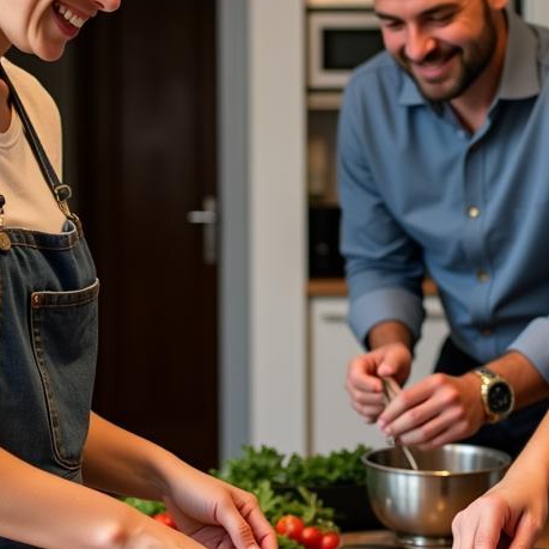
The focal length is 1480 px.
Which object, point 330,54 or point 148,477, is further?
point 330,54

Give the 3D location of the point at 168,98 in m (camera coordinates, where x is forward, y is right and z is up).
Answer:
(7.43, -0.52, 0.87)

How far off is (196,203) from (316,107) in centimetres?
231

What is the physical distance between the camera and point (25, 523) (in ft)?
4.26

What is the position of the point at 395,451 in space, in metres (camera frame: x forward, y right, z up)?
(2.09, 0.17, -0.25)

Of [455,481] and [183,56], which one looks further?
[183,56]

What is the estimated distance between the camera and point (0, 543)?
4.62 ft

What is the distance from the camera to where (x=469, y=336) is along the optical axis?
270 cm

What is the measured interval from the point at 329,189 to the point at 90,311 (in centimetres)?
412

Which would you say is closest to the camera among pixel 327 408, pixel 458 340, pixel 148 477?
pixel 148 477

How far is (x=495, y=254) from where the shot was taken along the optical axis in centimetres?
267

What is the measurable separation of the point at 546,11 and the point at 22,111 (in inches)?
148

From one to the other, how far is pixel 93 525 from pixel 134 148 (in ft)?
20.4

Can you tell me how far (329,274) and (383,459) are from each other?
3.16 meters

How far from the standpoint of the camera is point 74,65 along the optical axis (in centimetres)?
738

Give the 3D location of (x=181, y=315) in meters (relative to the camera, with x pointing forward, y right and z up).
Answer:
(7.55, -0.47, -0.21)

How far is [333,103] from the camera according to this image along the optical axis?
17.1 feet

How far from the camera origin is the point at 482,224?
8.71ft

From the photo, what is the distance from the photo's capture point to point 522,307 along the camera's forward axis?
8.64 ft

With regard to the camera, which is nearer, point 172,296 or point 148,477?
point 148,477

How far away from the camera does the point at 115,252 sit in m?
7.49

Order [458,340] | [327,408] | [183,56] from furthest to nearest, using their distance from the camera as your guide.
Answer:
[183,56] > [327,408] > [458,340]

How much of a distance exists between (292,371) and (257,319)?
22 cm
